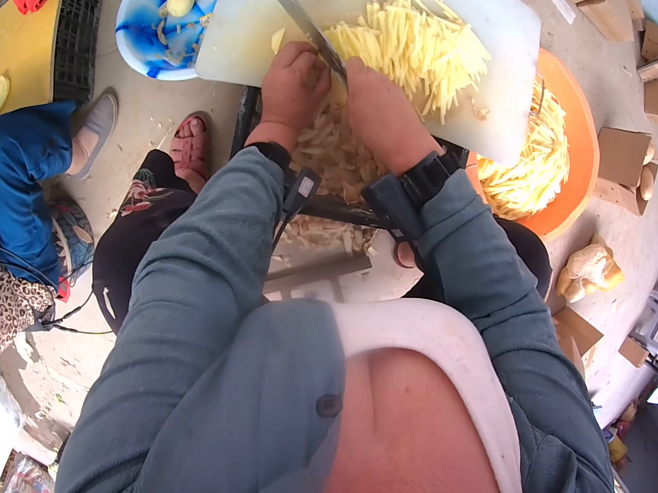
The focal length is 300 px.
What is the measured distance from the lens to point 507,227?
326 millimetres

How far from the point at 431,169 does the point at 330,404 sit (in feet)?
0.723

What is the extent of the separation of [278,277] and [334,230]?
0.185 metres

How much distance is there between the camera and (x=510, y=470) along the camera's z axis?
0.370 ft

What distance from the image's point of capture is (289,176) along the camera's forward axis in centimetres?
34.7

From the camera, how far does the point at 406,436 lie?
0.515 ft

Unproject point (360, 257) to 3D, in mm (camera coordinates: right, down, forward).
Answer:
(81, 27, 770)

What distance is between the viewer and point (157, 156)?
41.2cm

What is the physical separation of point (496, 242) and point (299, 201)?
22.5 centimetres

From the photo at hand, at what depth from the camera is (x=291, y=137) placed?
0.353 meters

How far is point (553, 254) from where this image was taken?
0.881 m

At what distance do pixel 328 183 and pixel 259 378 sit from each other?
0.431 metres

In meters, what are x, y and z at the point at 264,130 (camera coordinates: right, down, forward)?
(-0.080, -0.143, 0.338)

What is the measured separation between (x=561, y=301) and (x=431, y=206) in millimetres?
1179

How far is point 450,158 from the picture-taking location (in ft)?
0.908

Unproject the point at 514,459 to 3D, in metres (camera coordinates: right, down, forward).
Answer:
(0.114, 0.131, 0.119)

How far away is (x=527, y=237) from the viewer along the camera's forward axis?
0.325 metres

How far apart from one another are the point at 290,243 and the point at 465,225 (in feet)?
1.710
